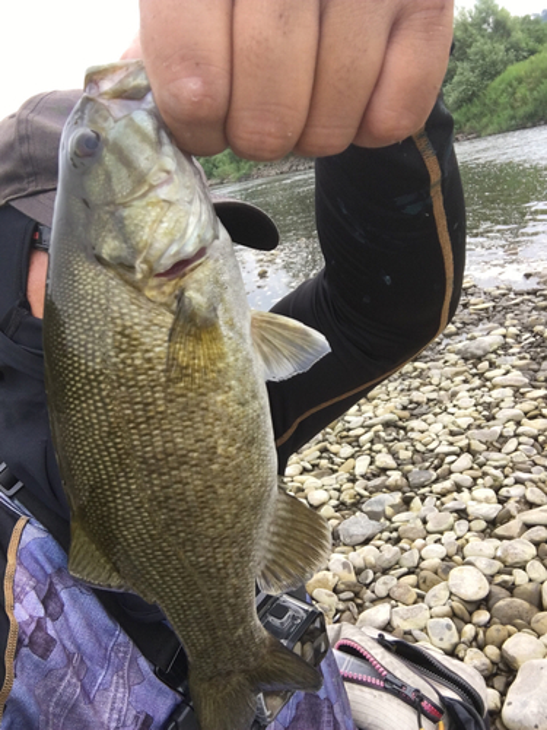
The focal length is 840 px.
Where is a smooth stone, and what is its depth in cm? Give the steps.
Position in the image: (359, 529)
Edges: (339, 533), (382, 524)
Apparent span = sqrt((382 - 339)**2 + (533 - 524)**2) = 44 px
Actual span ~ 11.0 cm
Distance from the camera = focal length * actual span / apparent span = 840 * 11.0 / 44 = 210.0 cm
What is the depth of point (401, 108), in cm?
74.0
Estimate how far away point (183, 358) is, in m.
0.90
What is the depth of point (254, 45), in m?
0.70
